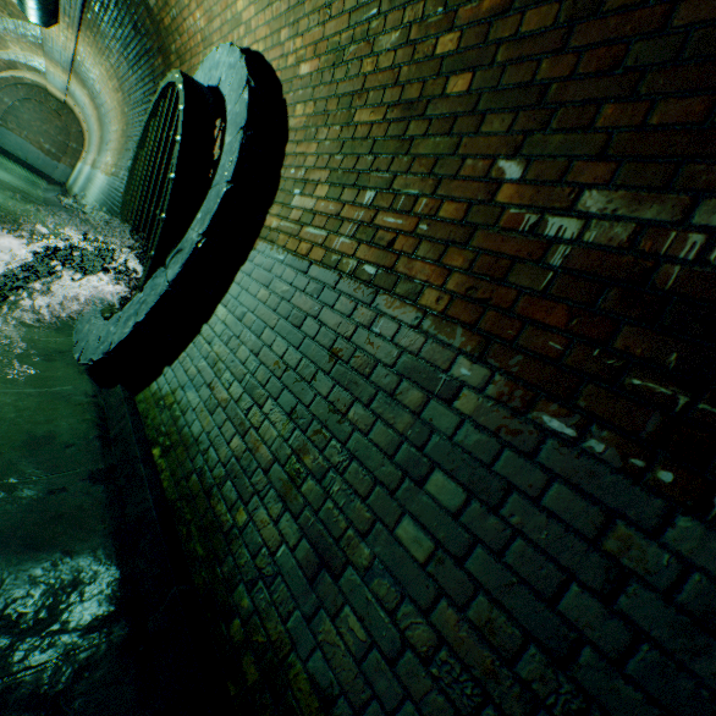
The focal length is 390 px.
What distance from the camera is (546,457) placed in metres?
1.09

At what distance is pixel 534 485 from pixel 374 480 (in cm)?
56

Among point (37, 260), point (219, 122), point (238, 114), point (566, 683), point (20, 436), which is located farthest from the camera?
point (37, 260)

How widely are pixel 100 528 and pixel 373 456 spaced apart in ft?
5.78

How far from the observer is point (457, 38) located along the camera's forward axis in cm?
181

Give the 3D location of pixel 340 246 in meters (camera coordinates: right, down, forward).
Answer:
(-0.10, -0.60, 2.11)

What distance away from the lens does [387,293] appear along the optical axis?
1.74 m

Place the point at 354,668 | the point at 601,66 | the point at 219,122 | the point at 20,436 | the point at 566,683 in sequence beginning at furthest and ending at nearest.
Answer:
the point at 219,122 > the point at 20,436 > the point at 601,66 > the point at 354,668 > the point at 566,683

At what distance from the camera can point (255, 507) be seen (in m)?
1.78

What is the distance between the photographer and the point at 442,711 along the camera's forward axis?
3.34 feet

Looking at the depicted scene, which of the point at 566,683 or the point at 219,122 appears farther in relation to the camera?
the point at 219,122

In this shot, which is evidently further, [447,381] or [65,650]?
[65,650]

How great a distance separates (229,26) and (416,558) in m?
4.98

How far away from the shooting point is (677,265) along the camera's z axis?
105 centimetres

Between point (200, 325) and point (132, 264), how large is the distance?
5.61 feet

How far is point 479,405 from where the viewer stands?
127 cm

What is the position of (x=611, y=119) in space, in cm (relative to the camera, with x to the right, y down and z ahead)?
(80, -76, 127)

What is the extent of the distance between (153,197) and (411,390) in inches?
146

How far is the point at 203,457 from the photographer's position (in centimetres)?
223

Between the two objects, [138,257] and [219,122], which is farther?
[219,122]

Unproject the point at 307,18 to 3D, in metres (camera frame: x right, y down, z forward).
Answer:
(-0.36, -2.41, 2.82)

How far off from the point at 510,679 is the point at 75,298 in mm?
6642

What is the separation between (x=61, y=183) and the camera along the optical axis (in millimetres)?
24953
